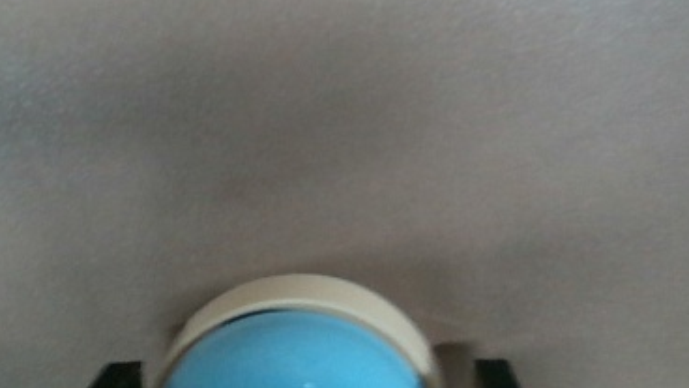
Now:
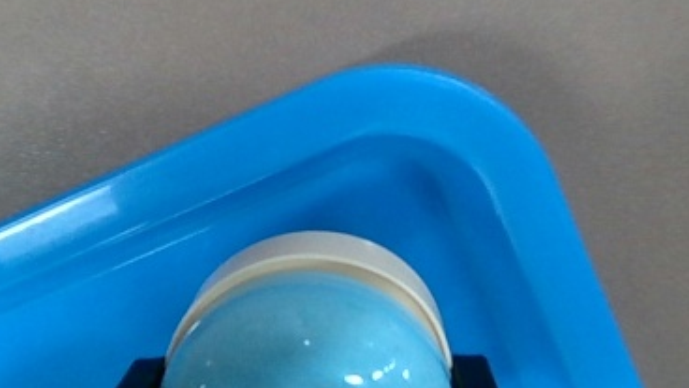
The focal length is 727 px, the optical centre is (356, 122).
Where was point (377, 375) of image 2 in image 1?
moved
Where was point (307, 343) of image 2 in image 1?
moved
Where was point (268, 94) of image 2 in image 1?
out of view
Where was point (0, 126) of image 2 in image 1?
out of view
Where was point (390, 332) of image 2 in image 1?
moved
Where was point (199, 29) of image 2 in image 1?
out of view
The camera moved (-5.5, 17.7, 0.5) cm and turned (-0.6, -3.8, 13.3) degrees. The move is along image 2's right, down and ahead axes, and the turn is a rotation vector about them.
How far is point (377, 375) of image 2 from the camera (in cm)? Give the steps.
Match in image 1: it moved, so can't triangulate
Depth by eye ≈ 11.9 cm
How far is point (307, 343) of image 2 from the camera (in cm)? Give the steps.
Match in image 1: it moved, so can't triangulate
Depth by eye ≈ 11.9 cm
